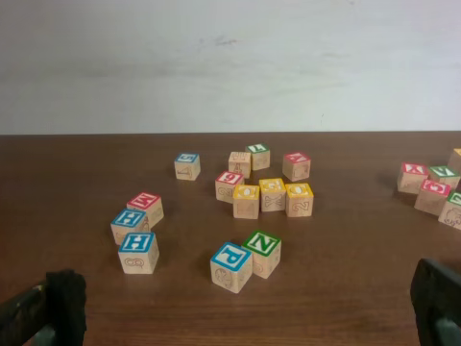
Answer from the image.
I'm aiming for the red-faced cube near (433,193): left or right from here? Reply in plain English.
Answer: I'd say right.
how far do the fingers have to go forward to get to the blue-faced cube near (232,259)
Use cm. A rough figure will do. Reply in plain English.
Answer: Something like 16 centimeters.
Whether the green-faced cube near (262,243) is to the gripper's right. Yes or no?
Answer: yes
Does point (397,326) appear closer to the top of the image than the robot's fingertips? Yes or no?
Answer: No.
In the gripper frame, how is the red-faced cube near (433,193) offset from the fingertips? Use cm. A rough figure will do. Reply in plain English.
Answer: Using the gripper's own axes, the move from the fingertips to the red-faced cube near (433,193) is 24 centimeters to the right, 12 centimeters down and 26 centimeters forward.
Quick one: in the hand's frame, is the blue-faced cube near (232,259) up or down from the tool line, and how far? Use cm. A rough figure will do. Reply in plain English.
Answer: The up/down offset of the blue-faced cube near (232,259) from the tool axis, in the gripper frame, is 13 centimeters down.
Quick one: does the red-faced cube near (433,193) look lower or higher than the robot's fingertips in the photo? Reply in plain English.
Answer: In the photo, the red-faced cube near (433,193) appears higher than the robot's fingertips.
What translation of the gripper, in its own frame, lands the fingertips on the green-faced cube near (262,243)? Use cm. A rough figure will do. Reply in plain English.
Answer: The gripper should go 2 centimeters to the right, 13 centimeters down and 18 centimeters forward.
